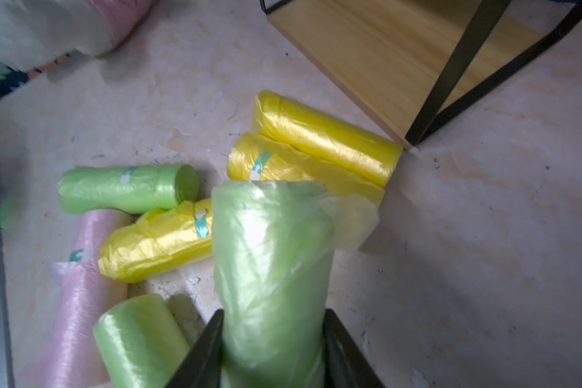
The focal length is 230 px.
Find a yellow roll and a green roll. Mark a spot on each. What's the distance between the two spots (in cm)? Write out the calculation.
Yellow roll: pixel (288, 121), depth ≈ 21.5 cm
Green roll: pixel (132, 189), depth ≈ 22.2 cm
Gap in the image plane ≈ 16.3 cm
Depth gap = 22.2 − 21.5 = 0.7 cm
Straight-line distance = √(gap in the image plane² + depth gap²) = √(16.3² + 0.7²) = 16.3 cm
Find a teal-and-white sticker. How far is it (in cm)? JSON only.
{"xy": [200, 216], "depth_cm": 19.3}
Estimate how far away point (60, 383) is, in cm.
16.4
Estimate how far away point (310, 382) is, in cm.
7.3
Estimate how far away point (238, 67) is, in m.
0.329
